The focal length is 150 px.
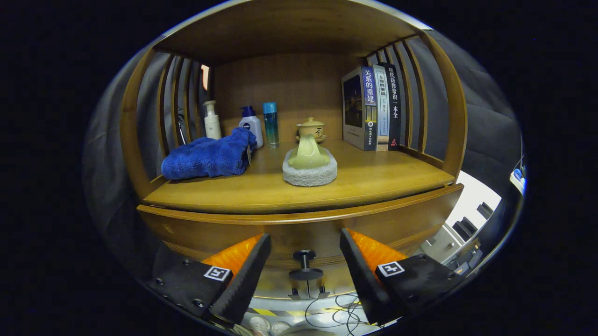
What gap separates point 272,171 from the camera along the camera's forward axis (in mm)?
239

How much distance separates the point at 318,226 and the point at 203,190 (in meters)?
0.163

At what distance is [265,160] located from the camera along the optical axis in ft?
0.959

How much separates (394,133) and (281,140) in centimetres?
33.5

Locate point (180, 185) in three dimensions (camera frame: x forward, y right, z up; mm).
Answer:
(196, -209, -23)

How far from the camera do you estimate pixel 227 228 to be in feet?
0.430

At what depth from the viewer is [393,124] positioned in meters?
0.299

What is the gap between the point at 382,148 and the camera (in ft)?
1.076

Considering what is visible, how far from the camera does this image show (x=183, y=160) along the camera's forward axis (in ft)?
0.615

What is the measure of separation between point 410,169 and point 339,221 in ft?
0.591

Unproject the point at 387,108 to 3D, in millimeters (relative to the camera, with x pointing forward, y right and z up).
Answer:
(283, 191, 171)

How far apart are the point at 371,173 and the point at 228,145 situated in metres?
0.224

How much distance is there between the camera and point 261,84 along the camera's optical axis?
0.383 meters

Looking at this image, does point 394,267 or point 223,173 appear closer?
point 394,267

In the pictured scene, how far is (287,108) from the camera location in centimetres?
43.1

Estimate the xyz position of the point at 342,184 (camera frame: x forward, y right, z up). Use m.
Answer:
(0.183, 0.046, -0.015)

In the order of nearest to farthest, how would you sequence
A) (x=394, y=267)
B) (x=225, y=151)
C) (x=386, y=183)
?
1. (x=394, y=267)
2. (x=386, y=183)
3. (x=225, y=151)

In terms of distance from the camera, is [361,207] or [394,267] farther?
[361,207]

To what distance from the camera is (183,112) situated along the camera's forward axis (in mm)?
248

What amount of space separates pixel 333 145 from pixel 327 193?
0.853ft

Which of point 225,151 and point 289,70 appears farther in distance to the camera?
point 289,70

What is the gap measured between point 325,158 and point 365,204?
0.083m

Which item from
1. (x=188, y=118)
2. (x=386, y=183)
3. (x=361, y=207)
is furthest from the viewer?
(x=188, y=118)
